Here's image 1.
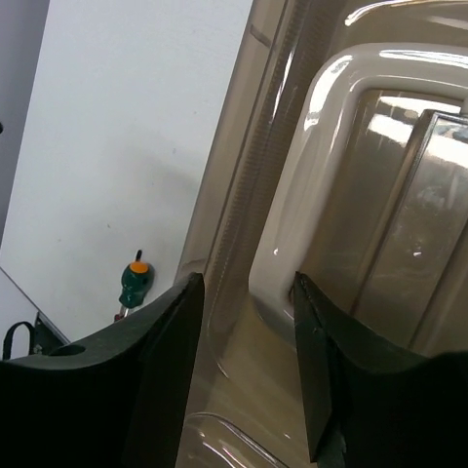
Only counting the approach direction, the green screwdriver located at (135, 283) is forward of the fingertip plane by 17.3 centimetres.
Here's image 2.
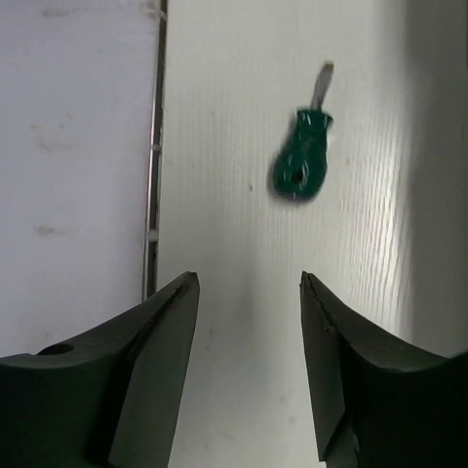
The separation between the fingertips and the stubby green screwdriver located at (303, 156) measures 11.6 centimetres.
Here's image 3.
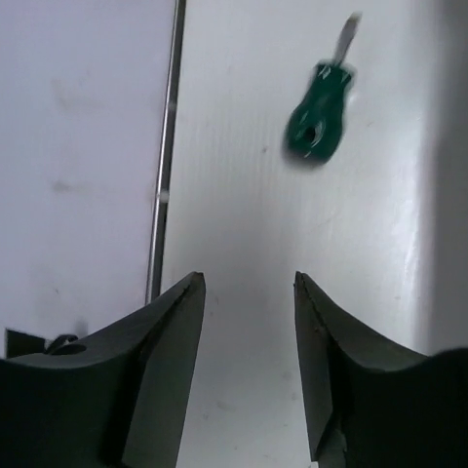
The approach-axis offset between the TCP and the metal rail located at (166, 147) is 14.1 centimetres.
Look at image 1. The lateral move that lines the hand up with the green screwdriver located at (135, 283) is 15.5 centimetres to the left.
